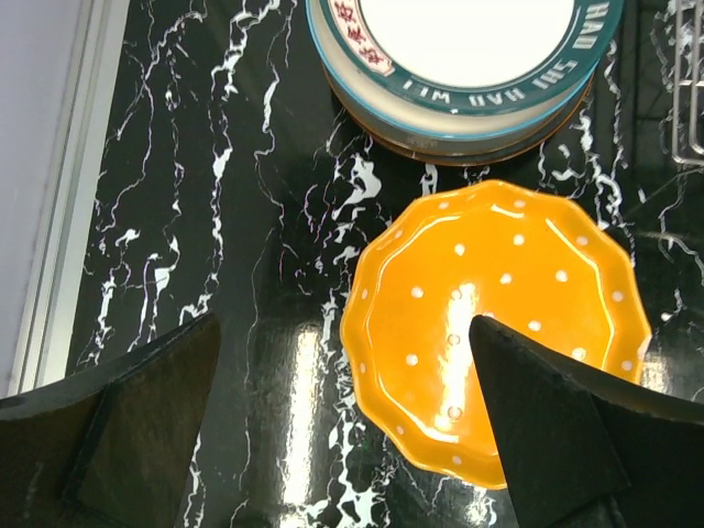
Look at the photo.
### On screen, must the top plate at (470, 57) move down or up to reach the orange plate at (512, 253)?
Down

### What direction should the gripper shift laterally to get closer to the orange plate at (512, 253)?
Right

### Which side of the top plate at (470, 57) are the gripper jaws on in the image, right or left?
Left

